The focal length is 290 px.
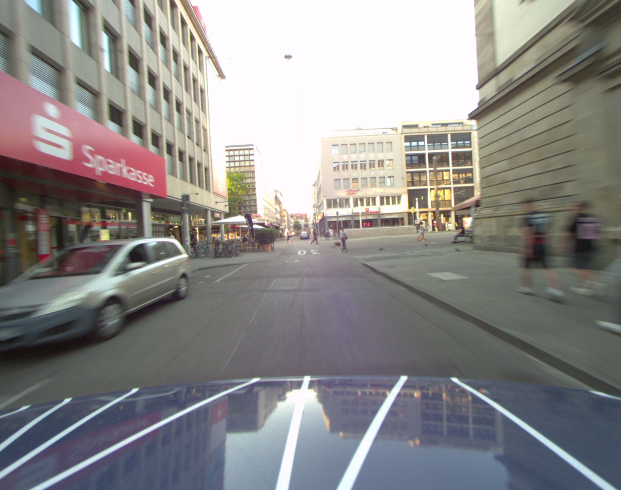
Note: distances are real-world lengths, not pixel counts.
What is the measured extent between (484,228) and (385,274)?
6.18m

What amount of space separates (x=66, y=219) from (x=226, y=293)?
10321 mm

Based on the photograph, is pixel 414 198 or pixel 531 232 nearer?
pixel 531 232

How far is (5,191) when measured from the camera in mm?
9493

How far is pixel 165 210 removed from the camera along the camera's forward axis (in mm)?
23243

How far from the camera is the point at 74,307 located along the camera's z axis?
405 centimetres

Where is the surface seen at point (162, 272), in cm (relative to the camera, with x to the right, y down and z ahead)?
(-326, 60, 627)

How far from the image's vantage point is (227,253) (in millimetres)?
18033

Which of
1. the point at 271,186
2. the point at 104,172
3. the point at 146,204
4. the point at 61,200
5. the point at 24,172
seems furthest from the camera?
the point at 271,186

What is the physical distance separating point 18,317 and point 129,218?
18.5 meters

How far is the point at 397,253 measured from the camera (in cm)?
1692

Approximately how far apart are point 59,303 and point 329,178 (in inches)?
2001

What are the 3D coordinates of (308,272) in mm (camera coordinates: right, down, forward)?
(-82, 1078, 11267)

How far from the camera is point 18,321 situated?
3744 mm

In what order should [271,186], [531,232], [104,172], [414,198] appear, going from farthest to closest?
[271,186] > [414,198] > [104,172] > [531,232]

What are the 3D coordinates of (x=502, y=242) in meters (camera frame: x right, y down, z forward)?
(7.87, -0.12, 11.83)

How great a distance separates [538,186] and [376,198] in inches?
1713

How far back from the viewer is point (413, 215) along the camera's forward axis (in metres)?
57.6

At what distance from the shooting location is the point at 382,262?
45.0ft

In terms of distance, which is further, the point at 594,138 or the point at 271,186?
the point at 271,186

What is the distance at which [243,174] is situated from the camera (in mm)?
57006

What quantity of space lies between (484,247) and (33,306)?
48.6 ft

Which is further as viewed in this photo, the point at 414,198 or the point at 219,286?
the point at 414,198
